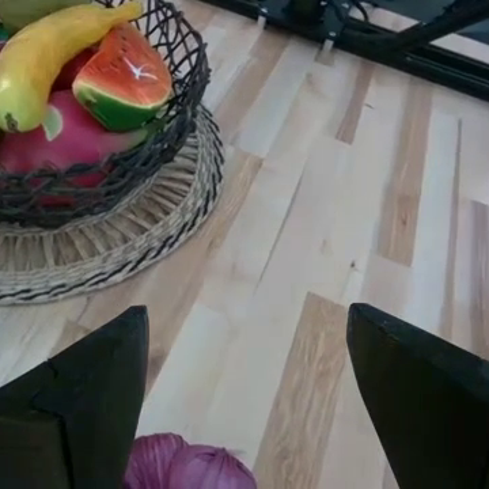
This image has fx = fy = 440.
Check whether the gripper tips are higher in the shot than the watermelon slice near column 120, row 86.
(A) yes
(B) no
(B) no
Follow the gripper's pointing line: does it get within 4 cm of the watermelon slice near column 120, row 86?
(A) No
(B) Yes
(A) No
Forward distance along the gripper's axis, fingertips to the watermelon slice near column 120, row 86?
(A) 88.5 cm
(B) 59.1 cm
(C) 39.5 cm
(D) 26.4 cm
(D) 26.4 cm
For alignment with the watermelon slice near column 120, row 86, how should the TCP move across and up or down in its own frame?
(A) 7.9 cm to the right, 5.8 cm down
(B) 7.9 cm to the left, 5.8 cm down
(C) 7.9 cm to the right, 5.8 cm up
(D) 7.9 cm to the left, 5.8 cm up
(D) 7.9 cm to the left, 5.8 cm up
